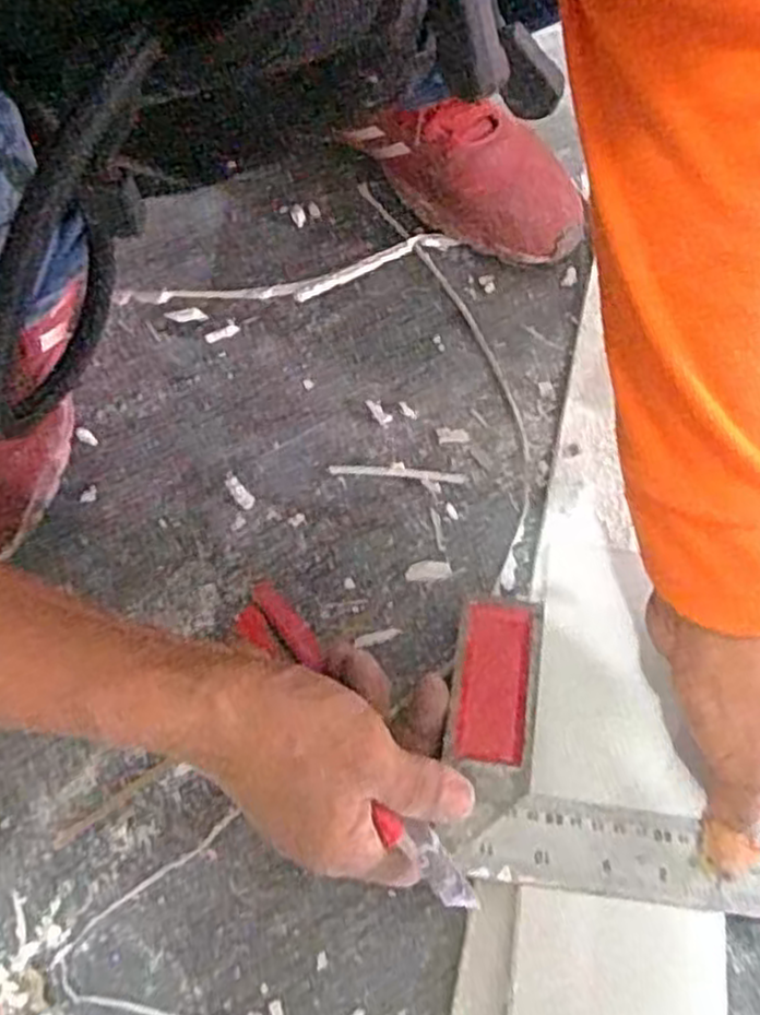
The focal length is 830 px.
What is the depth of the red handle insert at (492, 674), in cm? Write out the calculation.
Opposite edges: (500, 600), (487, 764)
Physical size ≈ 8.0 cm
Size in the image = √((500 − 487)² + (764 − 600)²) = 165 px
Depth = focal length × physical size ÷ size in the image = 830 × 8.0 ÷ 165 = 40.2 cm
